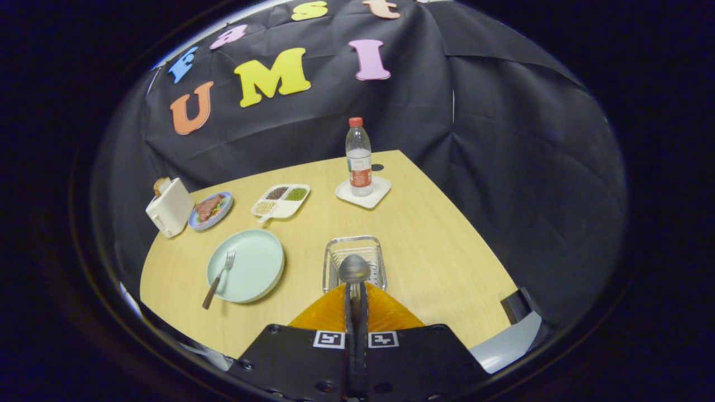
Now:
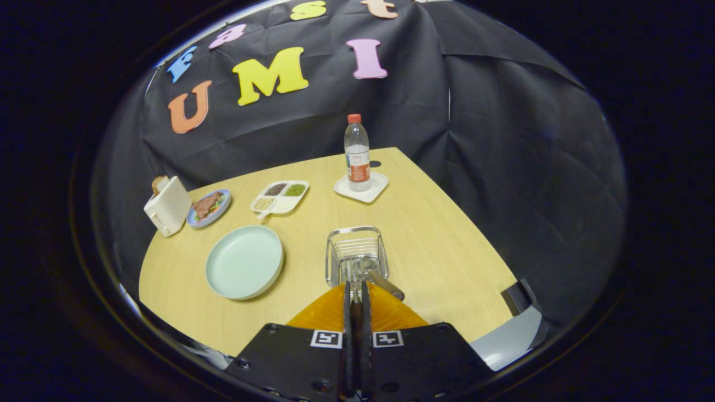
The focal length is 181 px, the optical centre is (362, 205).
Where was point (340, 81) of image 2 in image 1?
[343, 82]
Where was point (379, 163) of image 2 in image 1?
[381, 166]
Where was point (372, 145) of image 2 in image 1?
[375, 148]
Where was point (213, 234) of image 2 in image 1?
[214, 236]
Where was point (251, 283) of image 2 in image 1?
[252, 287]
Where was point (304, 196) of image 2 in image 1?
[305, 200]
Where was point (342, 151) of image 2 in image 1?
[343, 154]
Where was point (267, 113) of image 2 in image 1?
[270, 115]
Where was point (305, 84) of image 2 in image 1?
[307, 85]
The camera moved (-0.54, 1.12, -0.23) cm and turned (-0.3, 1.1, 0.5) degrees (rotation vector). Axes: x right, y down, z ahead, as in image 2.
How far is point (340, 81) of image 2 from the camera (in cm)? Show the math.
In image 1: (343, 82)
Lens distortion: too large to triangulate
Depth by eye ~ 63.5 cm
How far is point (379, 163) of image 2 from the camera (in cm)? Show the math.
In image 1: (381, 166)
Lens distortion: too large to triangulate
Depth by eye ~ 63.7 cm
